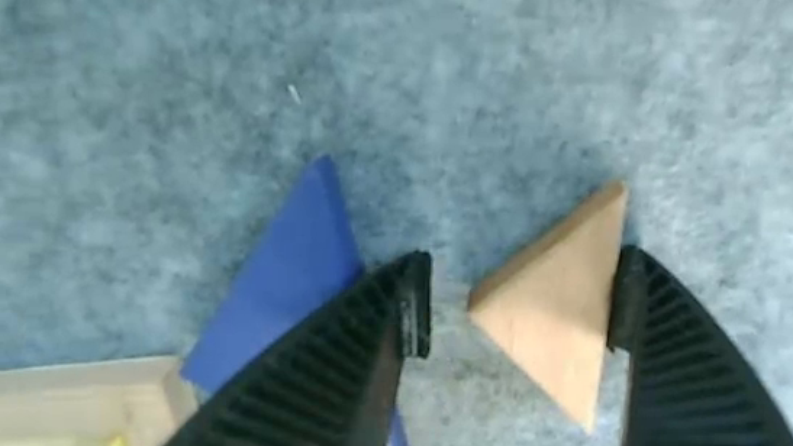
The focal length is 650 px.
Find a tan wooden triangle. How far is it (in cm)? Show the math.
Pixel: (553, 297)
Opposite edges: (476, 287), (610, 307)
Apparent size = √((610 − 476)² + (307 − 287)²) = 135 px
Physical size ≈ 2.4 cm
Distance from the camera = focal length × physical size / apparent size = 650 × 2.4 / 135 = 11.6 cm
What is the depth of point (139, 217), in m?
0.117
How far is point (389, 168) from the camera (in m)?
0.114
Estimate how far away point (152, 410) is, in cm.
11.9
